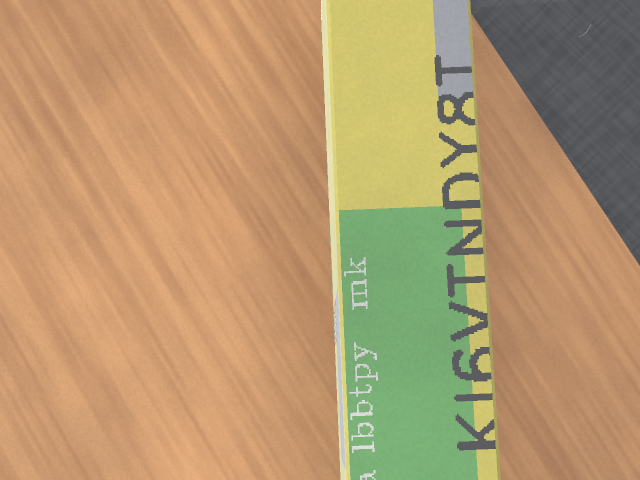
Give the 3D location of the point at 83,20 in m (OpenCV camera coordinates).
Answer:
(-0.078, -0.073, 0.343)

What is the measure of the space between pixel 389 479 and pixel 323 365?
9.7cm

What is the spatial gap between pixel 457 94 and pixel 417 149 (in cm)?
1.6

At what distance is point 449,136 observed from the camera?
0.243 m

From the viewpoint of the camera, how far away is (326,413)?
0.324 meters

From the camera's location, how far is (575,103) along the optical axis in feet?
1.117

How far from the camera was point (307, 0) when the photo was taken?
1.128 feet

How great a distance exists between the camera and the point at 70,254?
332 millimetres

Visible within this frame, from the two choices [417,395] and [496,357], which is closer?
[417,395]

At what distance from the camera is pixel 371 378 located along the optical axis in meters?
0.235

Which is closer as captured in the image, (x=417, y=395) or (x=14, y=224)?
(x=417, y=395)

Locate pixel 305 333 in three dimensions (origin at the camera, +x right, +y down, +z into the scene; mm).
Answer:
(-5, 30, 328)

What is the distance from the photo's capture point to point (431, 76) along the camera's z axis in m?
0.245

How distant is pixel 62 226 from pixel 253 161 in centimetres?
6.5

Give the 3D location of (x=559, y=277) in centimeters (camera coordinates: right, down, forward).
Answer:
(7.6, 1.2, 33.0)

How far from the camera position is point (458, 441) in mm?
233

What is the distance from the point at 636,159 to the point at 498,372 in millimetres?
83

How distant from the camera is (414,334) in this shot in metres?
0.236

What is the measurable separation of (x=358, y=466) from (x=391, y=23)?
10.4cm
